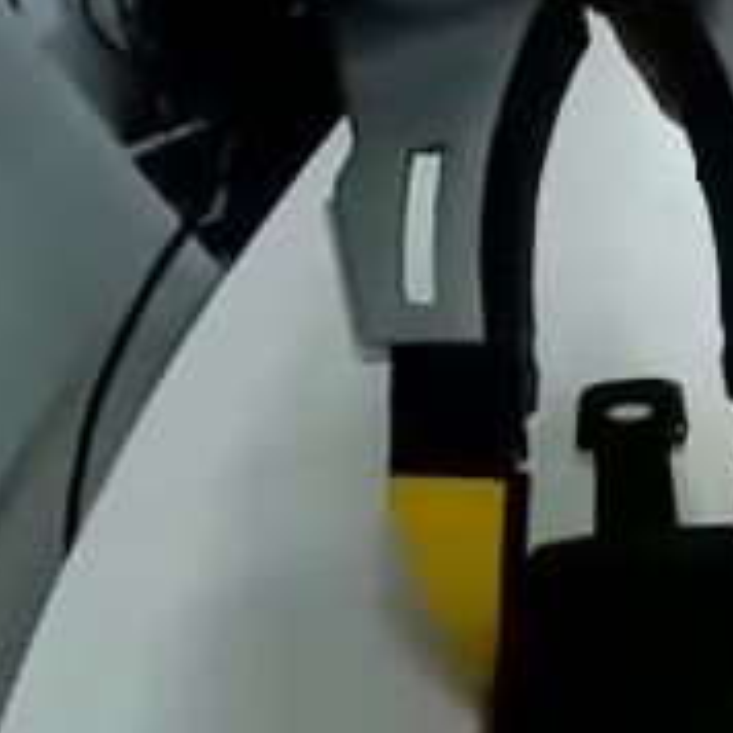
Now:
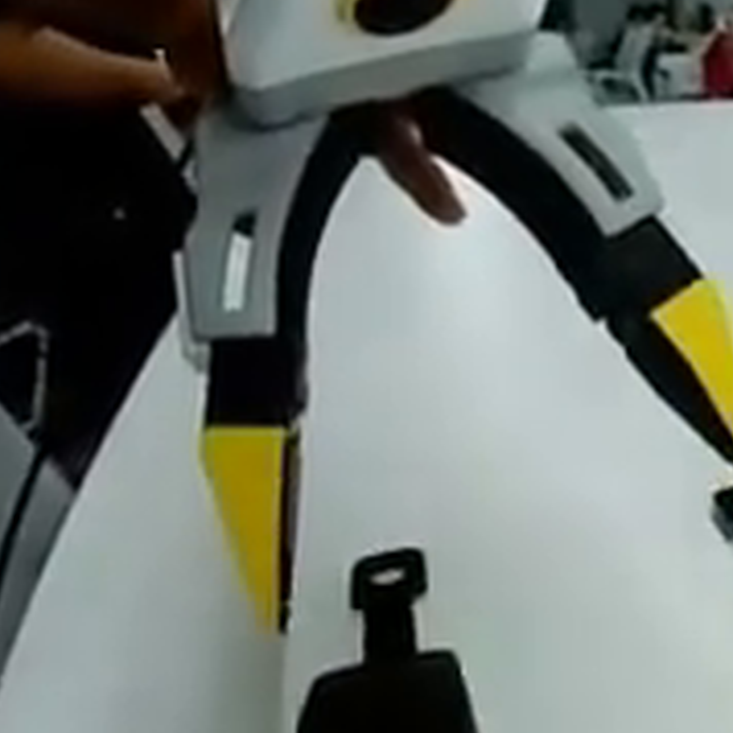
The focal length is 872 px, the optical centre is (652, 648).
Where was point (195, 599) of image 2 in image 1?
[358, 411]
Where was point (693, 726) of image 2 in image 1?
out of view
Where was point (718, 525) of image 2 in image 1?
out of view
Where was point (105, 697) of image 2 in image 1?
[221, 536]
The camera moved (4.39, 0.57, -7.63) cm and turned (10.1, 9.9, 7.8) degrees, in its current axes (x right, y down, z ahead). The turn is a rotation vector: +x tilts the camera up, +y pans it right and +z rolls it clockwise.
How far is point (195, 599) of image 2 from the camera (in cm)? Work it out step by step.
Match in image 1: (358, 411)
Lens distortion: too large to triangulate
Depth by eye ≈ 30.2 cm
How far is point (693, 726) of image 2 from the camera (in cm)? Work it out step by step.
Match in image 1: out of view, so can't triangulate
Depth by eye ≈ 24.6 cm
